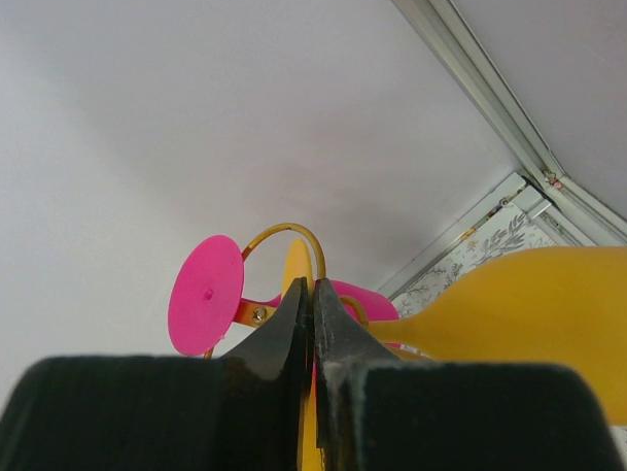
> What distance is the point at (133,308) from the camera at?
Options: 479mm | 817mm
479mm
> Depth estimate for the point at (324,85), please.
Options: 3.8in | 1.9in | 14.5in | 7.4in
14.5in
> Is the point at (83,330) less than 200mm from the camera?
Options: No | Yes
No
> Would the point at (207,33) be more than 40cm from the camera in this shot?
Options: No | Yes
No
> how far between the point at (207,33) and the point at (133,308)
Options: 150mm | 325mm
325mm
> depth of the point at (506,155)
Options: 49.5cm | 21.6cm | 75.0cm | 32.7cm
49.5cm
